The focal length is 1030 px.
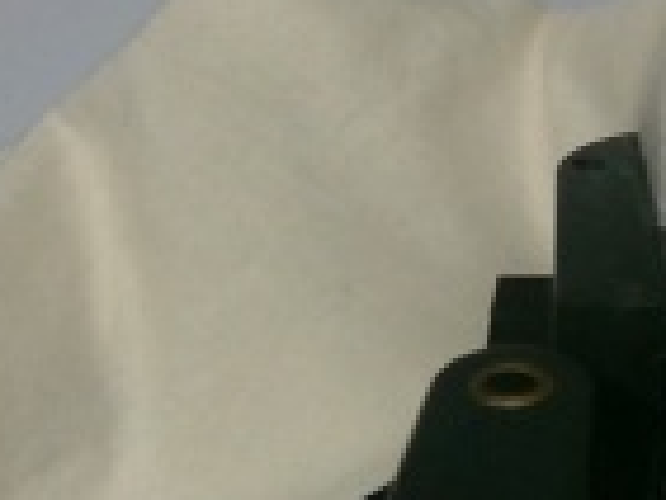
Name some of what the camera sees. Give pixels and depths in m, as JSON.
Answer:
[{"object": "cloth", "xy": [134, 356], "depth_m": 0.165}]

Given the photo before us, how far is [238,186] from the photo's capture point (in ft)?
0.581

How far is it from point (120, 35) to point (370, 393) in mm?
98

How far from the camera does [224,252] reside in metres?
0.172

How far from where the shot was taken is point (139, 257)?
17.6 centimetres

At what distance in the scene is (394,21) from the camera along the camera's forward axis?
7.37 inches

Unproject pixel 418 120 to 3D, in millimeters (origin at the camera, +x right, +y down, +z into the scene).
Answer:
(15, -22, 174)

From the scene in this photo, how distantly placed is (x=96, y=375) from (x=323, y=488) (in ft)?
0.148

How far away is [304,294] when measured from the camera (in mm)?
162

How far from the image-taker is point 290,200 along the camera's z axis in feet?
0.567

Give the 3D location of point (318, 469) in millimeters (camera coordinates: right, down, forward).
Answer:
(-1, 28, 137)

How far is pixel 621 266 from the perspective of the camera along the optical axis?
0.079 m

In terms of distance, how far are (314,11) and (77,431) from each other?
3.29 inches

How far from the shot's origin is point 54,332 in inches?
6.71
